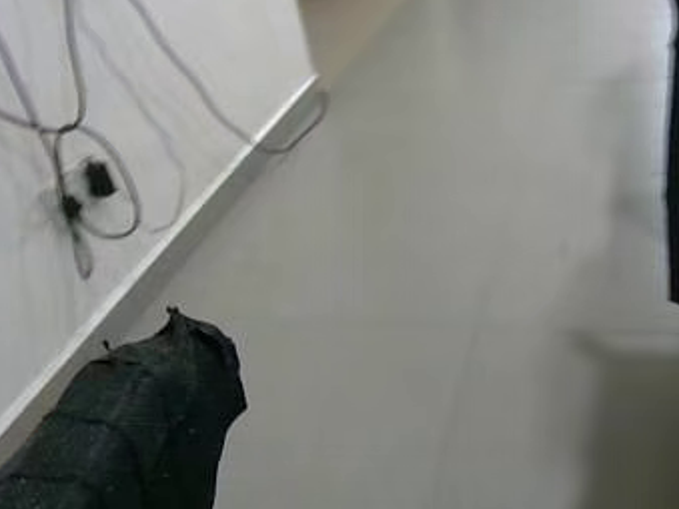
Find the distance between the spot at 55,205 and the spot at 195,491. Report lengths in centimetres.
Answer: Measured point to point, the spot at 55,205 and the spot at 195,491 are 141.3 centimetres apart.
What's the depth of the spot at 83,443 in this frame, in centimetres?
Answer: In camera coordinates, the spot at 83,443 has a depth of 7.5 centimetres.
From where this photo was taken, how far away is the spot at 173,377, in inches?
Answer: The spot at 173,377 has a depth from the camera of 3.5 inches.
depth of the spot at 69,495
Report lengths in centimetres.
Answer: Seen from the camera, the spot at 69,495 lies at a depth of 6.9 centimetres.
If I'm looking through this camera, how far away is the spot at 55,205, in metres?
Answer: The distance from the camera to the spot at 55,205 is 1.423 metres.
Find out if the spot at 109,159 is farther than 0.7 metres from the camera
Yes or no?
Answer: Yes.
